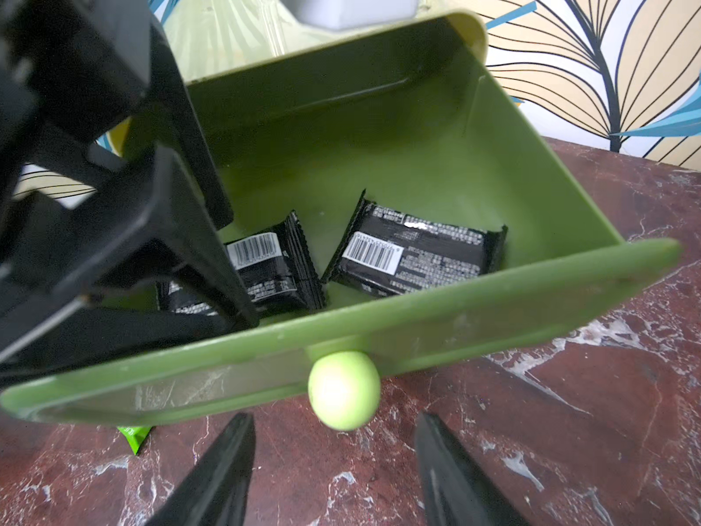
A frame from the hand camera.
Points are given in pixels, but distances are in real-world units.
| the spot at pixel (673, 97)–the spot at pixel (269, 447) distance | 55 centimeters. |
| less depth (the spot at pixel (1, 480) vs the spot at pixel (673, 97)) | The spot at pixel (1, 480). |
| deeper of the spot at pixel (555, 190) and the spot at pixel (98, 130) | The spot at pixel (555, 190). |
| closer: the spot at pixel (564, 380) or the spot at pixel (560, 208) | The spot at pixel (560, 208). |
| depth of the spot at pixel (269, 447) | 24 centimeters. |
